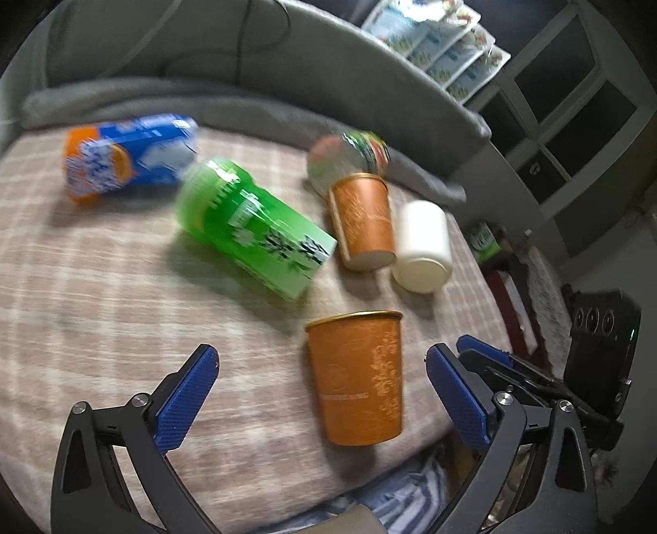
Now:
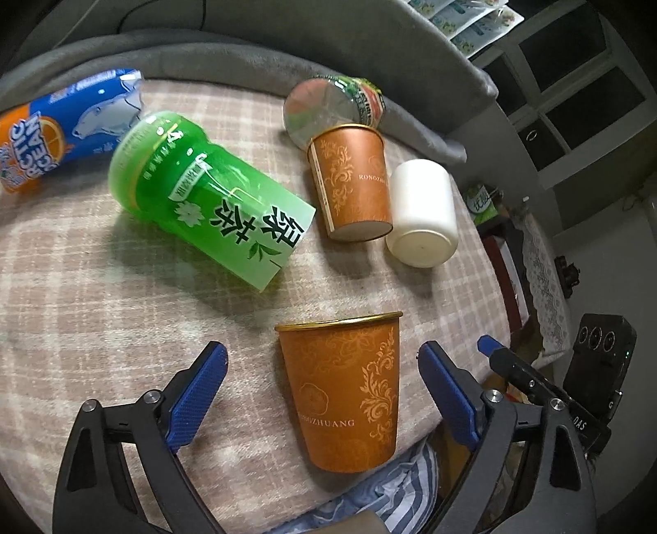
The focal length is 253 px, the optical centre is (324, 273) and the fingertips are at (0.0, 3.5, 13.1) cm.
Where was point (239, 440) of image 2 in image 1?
[268, 423]
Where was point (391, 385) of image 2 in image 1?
[396, 367]
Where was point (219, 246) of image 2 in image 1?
[264, 262]
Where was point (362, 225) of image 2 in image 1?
[371, 255]
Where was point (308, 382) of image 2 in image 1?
[331, 363]
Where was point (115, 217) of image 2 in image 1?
[171, 237]
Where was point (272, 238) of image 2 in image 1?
[306, 257]
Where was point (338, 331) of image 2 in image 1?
[353, 321]
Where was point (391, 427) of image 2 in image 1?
[397, 405]
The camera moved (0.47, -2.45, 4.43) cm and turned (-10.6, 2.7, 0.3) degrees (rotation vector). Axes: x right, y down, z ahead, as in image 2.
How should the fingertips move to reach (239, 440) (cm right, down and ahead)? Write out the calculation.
Match in image 1: (268, 423)
Lens distortion: too large to triangulate
Estimated depth ~ 12.0 cm
Right of the camera ~ -5.0 cm
Down from the camera ~ 9.9 cm
Offset = (right, down, depth) - fingertips = (-5.0, 9.9, 12.0) - (0.0, 3.5, 13.1) = (-5.0, 6.4, -1.1) cm
Is that point where the fingertips would close? no
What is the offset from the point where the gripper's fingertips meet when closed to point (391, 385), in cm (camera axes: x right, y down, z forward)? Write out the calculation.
Match in image 1: (396, 367)
Lens distortion: small
With the camera's turn undone = (396, 367) rotated by (10.6, -2.7, -0.3) degrees = (380, 316)
Shift in y = 316 - 385 = -69 px
Pixels from centre = 316 - 273 = 43 px
Depth = (focal length * move down - pixels from centre * move ahead) / shift = (253 * (-2.45) - 43 * 4.43) / (-69) = (-619.85 - 190.49) / (-69) = -810.34 / (-69) = 11.7 cm
Right of the camera ~ 3.5 cm
Down from the camera ~ 5.7 cm
Offset = (right, down, depth) - fingertips = (3.5, 5.7, 11.7) - (0.0, 3.5, 13.1) = (3.5, 2.2, -1.4) cm
Is that point where the fingertips would close? maybe
